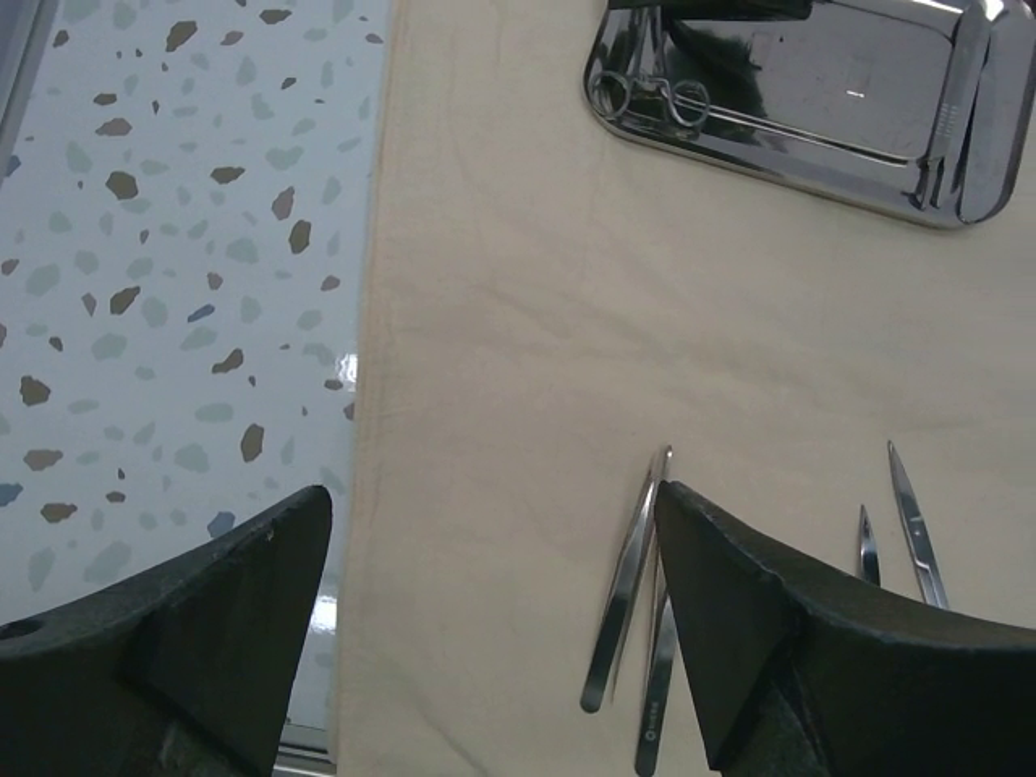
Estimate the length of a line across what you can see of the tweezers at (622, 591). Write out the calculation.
Physical size ≈ 13.7 cm
Edges: (590, 713), (662, 447)
Apparent size = √((662 - 590)² + (713 - 447)²) = 276 px
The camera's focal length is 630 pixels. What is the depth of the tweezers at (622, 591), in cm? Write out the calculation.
Distance from the camera = focal length × physical size / apparent size = 630 × 13.7 / 276 = 31.3 cm
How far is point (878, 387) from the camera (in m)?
0.34
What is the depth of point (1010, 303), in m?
0.34
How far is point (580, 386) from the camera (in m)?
0.34
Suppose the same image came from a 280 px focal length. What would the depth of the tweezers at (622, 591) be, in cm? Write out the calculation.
Distance from the camera = focal length × physical size / apparent size = 280 × 13.7 / 276 = 13.9 cm
